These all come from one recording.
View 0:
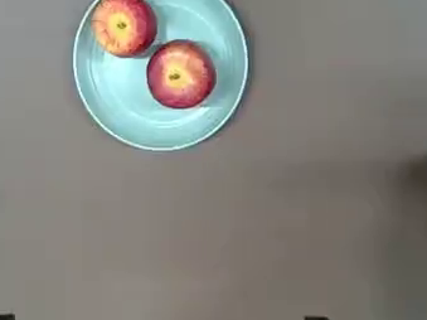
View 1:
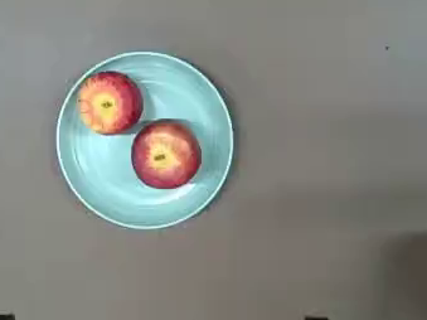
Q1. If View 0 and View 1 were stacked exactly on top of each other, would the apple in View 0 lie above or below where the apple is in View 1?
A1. above

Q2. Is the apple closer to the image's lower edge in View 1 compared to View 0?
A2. yes

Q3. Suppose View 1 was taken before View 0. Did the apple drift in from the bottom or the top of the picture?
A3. the bottom

